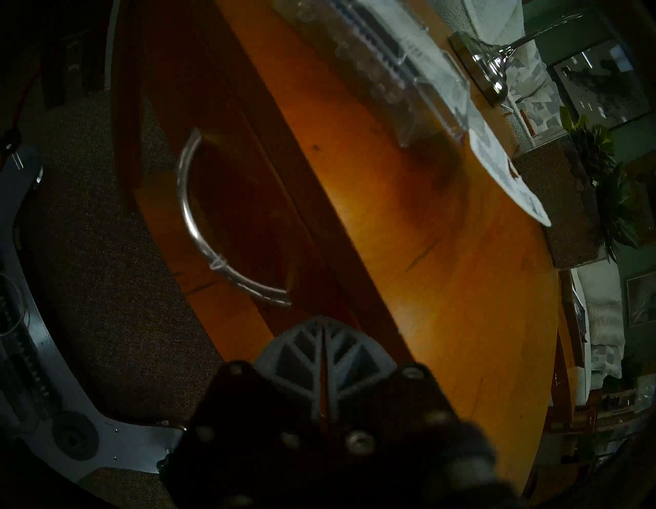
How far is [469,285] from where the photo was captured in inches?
5.03

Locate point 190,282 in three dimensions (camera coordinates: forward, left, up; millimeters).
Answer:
(496, 274, -61)

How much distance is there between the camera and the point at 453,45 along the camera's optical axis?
336 mm

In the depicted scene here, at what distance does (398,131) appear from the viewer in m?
0.11

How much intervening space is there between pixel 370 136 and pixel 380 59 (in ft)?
0.10

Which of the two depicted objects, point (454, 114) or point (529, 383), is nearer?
point (454, 114)

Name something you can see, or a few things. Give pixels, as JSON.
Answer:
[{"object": "handle", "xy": [193, 228]}]

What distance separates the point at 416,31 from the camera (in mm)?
112

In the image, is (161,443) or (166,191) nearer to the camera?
(161,443)

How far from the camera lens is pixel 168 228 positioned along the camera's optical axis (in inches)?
19.39

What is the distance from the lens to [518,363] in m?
0.15

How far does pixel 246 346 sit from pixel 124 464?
0.34 metres

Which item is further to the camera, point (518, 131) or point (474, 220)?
point (518, 131)

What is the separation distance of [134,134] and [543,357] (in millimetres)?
576

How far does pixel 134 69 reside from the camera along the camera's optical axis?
8.56 inches

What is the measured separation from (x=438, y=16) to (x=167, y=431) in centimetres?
96.6

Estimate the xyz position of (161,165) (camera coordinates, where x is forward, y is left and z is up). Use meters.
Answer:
(0.605, 0.424, 0.228)

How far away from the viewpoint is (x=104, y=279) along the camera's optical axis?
1.587ft
